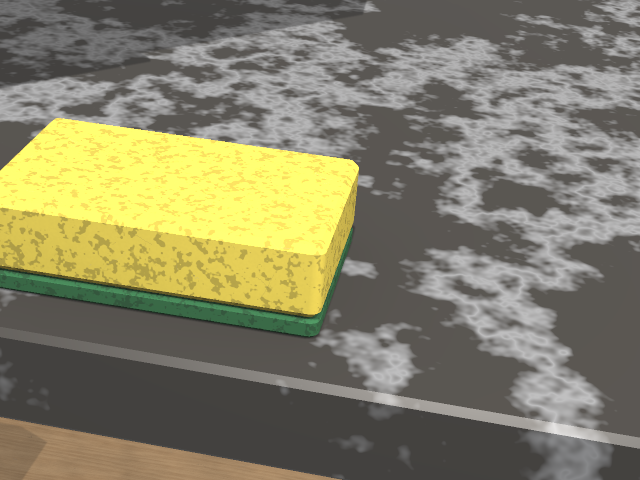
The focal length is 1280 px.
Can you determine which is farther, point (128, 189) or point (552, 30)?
point (552, 30)

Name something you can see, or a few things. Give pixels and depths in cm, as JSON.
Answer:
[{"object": "sponge", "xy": [177, 225], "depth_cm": 35.0}]

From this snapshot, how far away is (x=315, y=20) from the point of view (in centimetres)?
62.6

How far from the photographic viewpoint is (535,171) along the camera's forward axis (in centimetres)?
47.8

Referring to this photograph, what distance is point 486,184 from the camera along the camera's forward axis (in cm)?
46.3

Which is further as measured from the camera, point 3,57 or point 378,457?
point 3,57

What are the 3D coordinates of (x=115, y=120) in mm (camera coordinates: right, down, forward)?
(-78, -46, 489)

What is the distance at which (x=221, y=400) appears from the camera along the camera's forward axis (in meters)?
0.343

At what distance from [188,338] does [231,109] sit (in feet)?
0.580

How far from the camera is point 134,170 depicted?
380 mm

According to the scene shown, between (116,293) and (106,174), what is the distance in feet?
0.124

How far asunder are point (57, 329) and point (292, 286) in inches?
2.58

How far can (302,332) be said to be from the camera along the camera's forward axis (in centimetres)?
35.5

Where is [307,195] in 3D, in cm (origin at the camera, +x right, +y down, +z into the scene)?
(-0.4, -1.3, 37.4)

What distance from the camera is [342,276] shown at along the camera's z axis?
391mm

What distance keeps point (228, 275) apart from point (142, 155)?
6.0 centimetres

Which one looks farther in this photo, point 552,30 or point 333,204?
point 552,30

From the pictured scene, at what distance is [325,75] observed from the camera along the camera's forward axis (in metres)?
0.555
